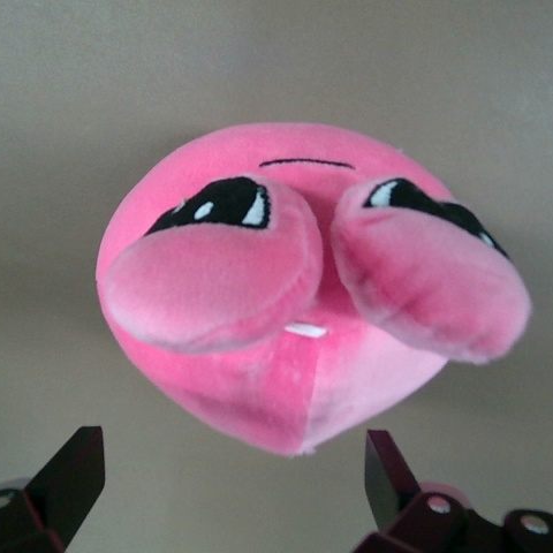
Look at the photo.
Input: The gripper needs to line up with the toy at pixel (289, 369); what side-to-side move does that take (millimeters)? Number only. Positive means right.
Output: 18
